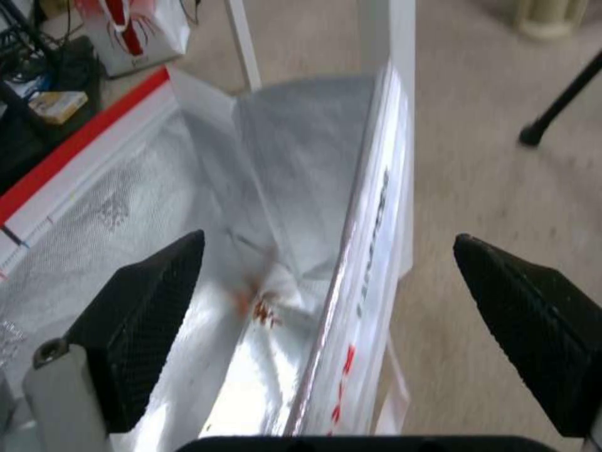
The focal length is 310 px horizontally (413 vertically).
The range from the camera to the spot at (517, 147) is 0.463 m.
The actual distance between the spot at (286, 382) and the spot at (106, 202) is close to 0.242 m.
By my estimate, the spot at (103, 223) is 0.251 m from the camera.
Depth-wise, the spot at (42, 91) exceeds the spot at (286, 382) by 0.527 m.
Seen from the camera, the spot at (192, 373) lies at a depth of 0.362 m.
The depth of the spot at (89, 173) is 0.230 m.
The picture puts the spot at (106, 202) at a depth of 0.247 m.
